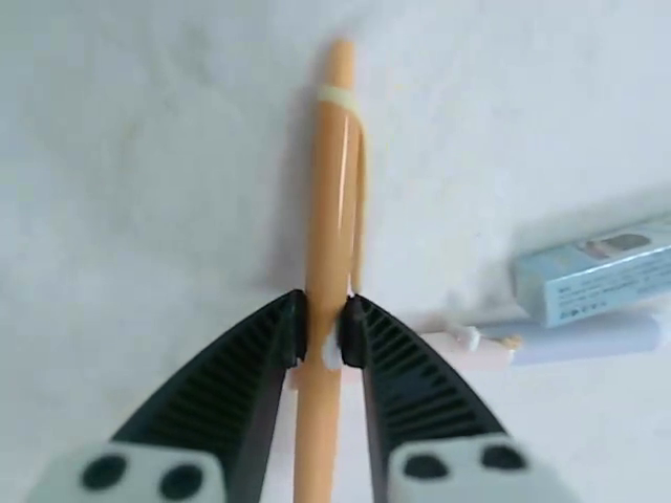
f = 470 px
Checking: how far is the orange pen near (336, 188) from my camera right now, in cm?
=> Estimated at 13.3 centimetres.
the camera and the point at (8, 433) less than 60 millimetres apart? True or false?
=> False.
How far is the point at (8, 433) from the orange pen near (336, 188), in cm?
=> Around 12.7 centimetres, point to point.
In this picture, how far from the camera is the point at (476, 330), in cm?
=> 16.0 centimetres, roughly.
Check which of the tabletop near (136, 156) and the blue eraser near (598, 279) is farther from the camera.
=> The blue eraser sits farther back.
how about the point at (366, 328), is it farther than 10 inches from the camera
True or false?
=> False.
